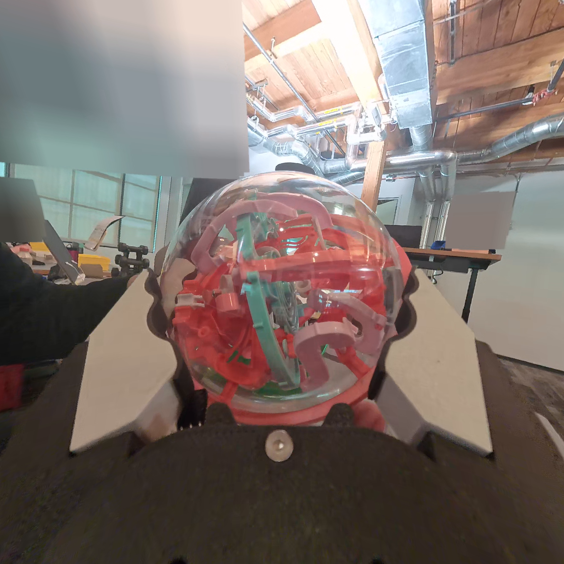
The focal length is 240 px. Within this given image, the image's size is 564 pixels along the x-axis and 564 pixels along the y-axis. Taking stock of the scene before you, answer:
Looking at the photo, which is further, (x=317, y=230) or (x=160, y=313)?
(x=317, y=230)

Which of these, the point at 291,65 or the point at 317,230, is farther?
the point at 291,65

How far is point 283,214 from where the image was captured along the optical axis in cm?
12.8

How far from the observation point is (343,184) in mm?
4189

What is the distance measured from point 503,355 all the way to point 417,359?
5.146 metres

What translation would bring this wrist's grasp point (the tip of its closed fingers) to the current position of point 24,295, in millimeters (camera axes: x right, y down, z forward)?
(-384, 34, 200)

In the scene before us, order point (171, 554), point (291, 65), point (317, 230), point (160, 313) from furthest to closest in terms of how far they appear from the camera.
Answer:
point (291, 65), point (317, 230), point (160, 313), point (171, 554)

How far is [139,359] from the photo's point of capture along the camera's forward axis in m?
0.072

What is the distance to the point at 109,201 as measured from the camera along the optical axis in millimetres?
4714

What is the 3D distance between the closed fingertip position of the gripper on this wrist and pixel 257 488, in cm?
12.1

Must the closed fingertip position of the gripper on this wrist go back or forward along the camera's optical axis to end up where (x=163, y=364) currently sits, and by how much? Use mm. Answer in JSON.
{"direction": "back", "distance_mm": 82}

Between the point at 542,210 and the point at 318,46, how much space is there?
3.858m

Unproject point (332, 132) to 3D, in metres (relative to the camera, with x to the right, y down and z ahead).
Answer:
(0.804, -2.406, 3.796)

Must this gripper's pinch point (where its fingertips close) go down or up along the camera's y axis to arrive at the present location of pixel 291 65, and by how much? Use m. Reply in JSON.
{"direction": "up", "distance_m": 2.726}

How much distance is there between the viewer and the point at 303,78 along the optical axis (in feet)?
10.458

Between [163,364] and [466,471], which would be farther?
[163,364]

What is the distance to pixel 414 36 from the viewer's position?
1575 mm

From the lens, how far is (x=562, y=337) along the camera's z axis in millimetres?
3346

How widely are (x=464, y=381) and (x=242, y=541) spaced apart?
0.066 metres

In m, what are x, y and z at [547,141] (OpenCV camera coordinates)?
(3.700, -1.955, 3.292)

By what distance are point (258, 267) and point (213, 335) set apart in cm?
4.2

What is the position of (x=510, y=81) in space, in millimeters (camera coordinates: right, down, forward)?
(2263, -1979, 2339)

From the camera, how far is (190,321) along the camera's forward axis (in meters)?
0.122

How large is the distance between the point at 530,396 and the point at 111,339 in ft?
12.403

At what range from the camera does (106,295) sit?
0.381 meters

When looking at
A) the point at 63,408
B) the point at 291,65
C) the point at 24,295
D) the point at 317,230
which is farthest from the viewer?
the point at 291,65

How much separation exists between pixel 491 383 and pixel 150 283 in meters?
0.128
